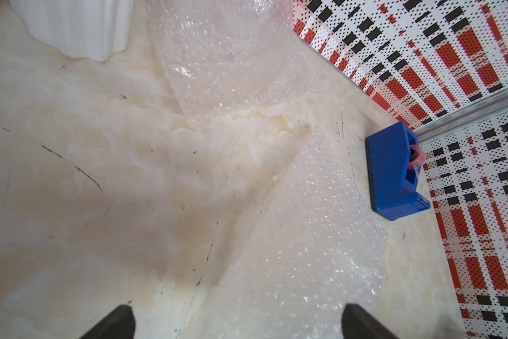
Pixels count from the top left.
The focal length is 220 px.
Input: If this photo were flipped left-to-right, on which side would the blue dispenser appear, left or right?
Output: left
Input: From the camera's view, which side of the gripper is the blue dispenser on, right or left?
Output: right
